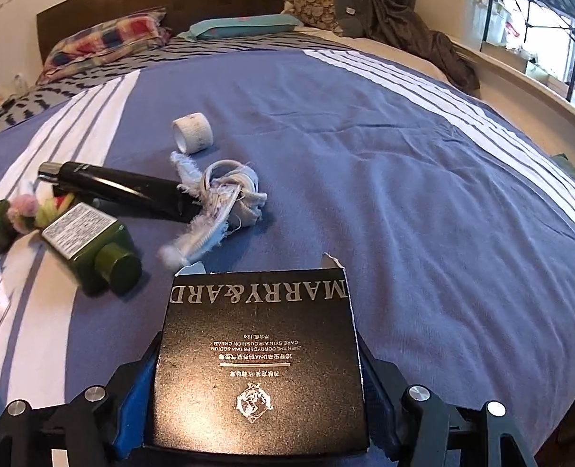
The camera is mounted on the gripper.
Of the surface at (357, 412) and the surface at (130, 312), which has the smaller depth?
surface at (357, 412)

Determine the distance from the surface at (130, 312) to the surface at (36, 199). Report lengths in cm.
13.0

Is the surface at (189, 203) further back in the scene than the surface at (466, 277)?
yes

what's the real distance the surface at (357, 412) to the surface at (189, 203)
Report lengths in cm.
15.4

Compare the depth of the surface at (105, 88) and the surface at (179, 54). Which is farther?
surface at (179, 54)

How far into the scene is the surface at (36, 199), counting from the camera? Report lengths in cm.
15.4

